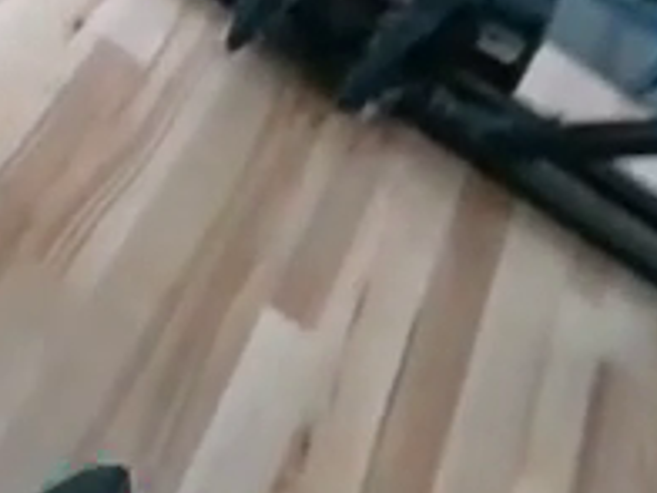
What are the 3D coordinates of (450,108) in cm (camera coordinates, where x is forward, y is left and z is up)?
(77.0, -8.5, 9.5)

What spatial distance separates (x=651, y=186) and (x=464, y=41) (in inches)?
15.39

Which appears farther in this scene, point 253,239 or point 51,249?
point 253,239

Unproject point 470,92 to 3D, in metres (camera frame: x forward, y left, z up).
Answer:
(0.790, -0.102, 0.109)

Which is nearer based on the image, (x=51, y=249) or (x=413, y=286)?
(x=51, y=249)

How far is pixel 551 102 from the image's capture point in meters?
0.864

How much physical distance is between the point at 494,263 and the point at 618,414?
0.429ft

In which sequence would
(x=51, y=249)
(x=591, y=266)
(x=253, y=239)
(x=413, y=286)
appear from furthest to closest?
(x=591, y=266) → (x=413, y=286) → (x=253, y=239) → (x=51, y=249)

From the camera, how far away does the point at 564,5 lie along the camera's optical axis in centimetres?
267.0

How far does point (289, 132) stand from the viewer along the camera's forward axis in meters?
0.715

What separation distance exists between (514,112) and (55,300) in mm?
377

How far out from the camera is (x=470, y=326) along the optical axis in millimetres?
700

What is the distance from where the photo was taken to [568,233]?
2.624 ft

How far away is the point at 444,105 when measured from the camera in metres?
0.771

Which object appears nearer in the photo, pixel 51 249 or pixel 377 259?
pixel 51 249

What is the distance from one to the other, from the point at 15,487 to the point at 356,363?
0.218m

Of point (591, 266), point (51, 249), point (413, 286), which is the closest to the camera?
point (51, 249)

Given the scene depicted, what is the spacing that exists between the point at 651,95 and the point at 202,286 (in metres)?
2.194

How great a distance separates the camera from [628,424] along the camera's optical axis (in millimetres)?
723

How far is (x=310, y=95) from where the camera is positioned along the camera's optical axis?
74.4 cm

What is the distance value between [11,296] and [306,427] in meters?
0.173

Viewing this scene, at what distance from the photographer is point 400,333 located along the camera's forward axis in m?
0.667

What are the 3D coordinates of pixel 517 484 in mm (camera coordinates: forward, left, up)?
(648, -114, -144)
